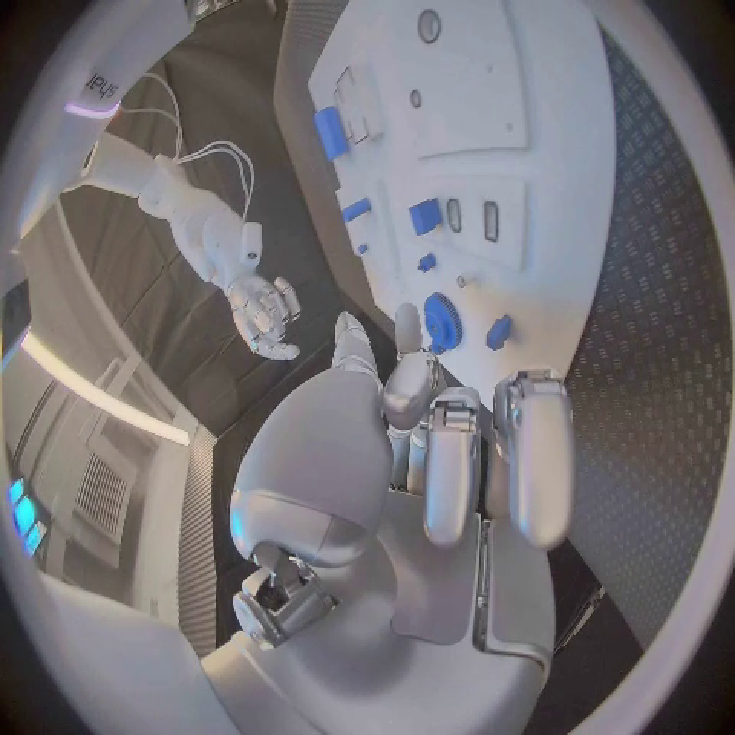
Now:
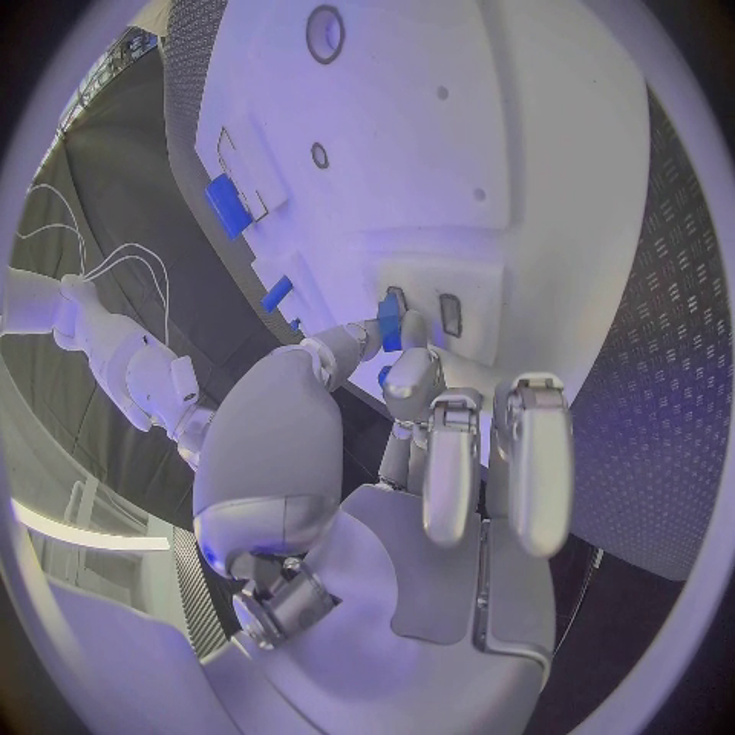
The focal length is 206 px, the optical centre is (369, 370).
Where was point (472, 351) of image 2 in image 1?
[505, 255]
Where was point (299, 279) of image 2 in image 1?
[377, 200]
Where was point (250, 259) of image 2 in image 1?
[335, 187]
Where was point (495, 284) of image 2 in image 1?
[520, 189]
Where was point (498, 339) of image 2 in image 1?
[525, 246]
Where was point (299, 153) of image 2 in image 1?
[400, 97]
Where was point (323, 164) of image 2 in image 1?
[417, 104]
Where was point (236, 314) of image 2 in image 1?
[303, 253]
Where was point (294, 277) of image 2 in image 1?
[374, 198]
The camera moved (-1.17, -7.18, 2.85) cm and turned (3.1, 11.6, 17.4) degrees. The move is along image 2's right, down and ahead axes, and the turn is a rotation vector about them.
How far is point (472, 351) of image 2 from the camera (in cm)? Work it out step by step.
In image 1: (505, 255)
Lens distortion: too large to triangulate
Depth ≈ 11.0 cm
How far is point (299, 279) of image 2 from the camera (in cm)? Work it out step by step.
In image 1: (377, 200)
Lens distortion: too large to triangulate
Depth ≈ 19.7 cm
